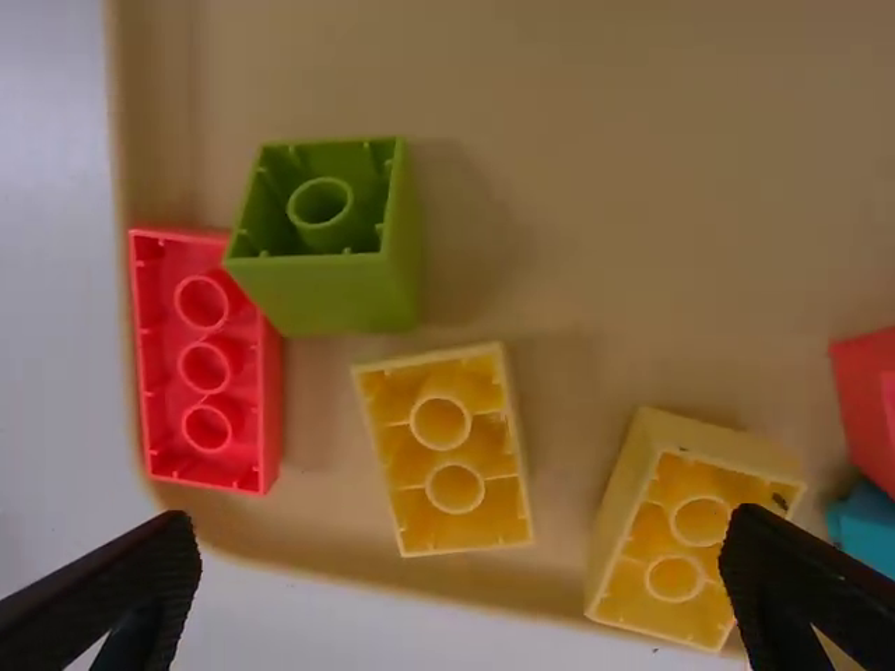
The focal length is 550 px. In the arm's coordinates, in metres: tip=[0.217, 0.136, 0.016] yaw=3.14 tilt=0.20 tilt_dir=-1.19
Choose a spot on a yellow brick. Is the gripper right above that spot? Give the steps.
Yellow brick: pixel (685, 471)
Where the gripper would land: (471, 459)
Gap right in the picture ~ 0.048 m
Gap up in the picture ~ -0.002 m
Picture right, in the arm's axes = (cos(yaw), sin(yaw)) = (cos(3.14), sin(3.14)) = (-1.000, 0.002)
Picture up, in the arm's axes = (-sin(yaw), cos(yaw)) = (-0.002, -1.000)
Move = gap right * picture right + gap up * picture up = 0.048 * (-1.000, 0.002) + (-0.002) * (-0.002, -1.000) = (-0.048, 0.002) m
Target = tip + move = (0.217, 0.136) + (-0.048, 0.002) = (0.169, 0.138) m
Distance to move = sqrt((-0.048)**2 + 0.002**2) = 0.048 m
Lined up (within 0.02 m)? 0.048 >= 0.02, so no
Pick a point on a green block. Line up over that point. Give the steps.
Green block: pixel (322, 203)
Where the gripper would land: (471, 459)
Gap right in the picture ~ -0.031 m
Gap up in the picture ~ 0.056 m
Picture right, in the arm's axes = (cos(yaw), sin(yaw)) = (cos(3.14), sin(3.14)) = (-1.000, 0.002)
Picture up, in the arm's axes = (-sin(yaw), cos(yaw)) = (-0.002, -1.000)
Move = gap right * picture right + gap up * picture up = -0.031 * (-1.000, 0.002) + 0.056 * (-0.002, -1.000) = (0.031, -0.056) m
Target = tip + move = (0.217, 0.136) + (0.031, -0.056) = (0.248, 0.080) m
Distance to move = sqrt(0.031**2 + (-0.056)**2) = 0.064 m
Lined up already (within 0.02 m)? 0.064 >= 0.02, so no
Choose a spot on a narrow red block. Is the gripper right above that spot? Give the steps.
Narrow red block: pixel (210, 355)
Where the gripper would land: (471, 459)
Gap right in the picture ~ -0.067 m
Gap up in the picture ~ 0.019 m
Picture right, in the arm's axes = (cos(yaw), sin(yaw)) = (cos(3.14), sin(3.14)) = (-1.000, 0.002)
Picture up, in the arm's axes = (-sin(yaw), cos(yaw)) = (-0.002, -1.000)
Move = gap right * picture right + gap up * picture up = -0.067 * (-1.000, 0.002) + 0.019 * (-0.002, -1.000) = (0.067, -0.019) m
Target = tip + move = (0.217, 0.136) + (0.067, -0.019) = (0.284, 0.117) m
Distance to move = sqrt(0.067**2 + (-0.019)**2) = 0.070 m
Lined up (within 0.02 m)? 0.070 >= 0.02, so no
